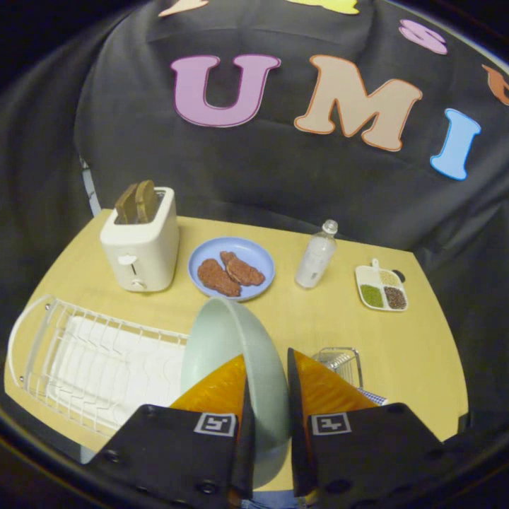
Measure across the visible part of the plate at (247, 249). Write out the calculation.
Physical size ≈ 21.5 cm
Edge pixels: (188, 268), (274, 268)
Size in pixels = 274 - 188 = 86 px
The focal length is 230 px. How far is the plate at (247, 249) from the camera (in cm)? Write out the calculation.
Depth = focal length · physical size / size in pixels = 230 · 21.5 / 86 = 57.5 cm
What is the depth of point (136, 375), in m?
0.32
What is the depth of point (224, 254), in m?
0.59
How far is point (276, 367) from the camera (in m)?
0.11
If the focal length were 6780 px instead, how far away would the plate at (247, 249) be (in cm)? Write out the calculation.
Depth = focal length · physical size / size in pixels = 6780 · 21.5 / 86 = 1695.0 cm
